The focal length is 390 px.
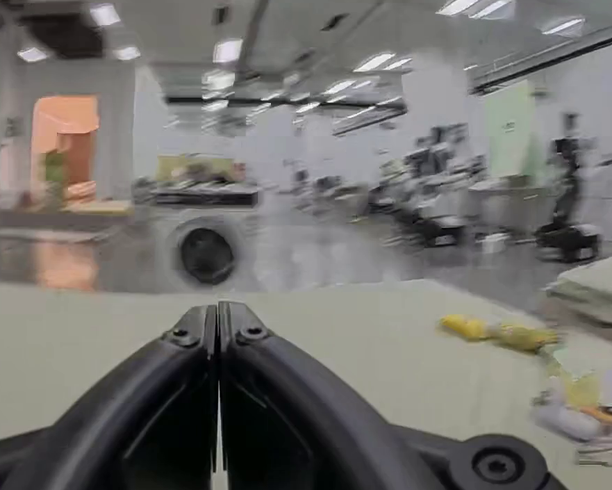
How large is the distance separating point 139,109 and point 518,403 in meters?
7.209

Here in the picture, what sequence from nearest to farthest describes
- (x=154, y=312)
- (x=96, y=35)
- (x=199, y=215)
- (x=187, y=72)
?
1. (x=154, y=312)
2. (x=199, y=215)
3. (x=96, y=35)
4. (x=187, y=72)

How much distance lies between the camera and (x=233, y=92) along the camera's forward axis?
322.14 inches

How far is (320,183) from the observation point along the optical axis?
8.518 m

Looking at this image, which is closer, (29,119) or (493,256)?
(493,256)

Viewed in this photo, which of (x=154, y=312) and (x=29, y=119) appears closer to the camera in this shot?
(x=154, y=312)

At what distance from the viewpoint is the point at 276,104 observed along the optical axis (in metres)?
8.219

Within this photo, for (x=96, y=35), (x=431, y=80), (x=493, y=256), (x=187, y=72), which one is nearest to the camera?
(x=493, y=256)

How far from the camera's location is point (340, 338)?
0.875m

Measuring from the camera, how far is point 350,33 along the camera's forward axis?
8283mm

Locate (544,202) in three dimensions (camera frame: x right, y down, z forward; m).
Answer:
(3.350, -0.370, 4.970)

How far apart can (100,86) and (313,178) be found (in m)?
4.781

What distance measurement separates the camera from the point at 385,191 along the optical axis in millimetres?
8830

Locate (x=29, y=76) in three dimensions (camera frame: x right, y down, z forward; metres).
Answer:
(-5.041, -2.881, 5.481)

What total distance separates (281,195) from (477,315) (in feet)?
24.768

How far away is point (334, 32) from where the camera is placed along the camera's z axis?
27.347 ft

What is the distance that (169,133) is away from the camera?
7806 millimetres

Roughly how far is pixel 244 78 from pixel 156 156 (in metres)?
2.680

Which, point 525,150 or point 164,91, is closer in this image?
point 525,150

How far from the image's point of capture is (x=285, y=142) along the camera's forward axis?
833.0 cm

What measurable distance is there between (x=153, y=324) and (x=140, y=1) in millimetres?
9275

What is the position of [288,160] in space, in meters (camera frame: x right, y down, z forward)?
(-0.358, -1.790, 8.341)

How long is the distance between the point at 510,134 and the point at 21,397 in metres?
5.955
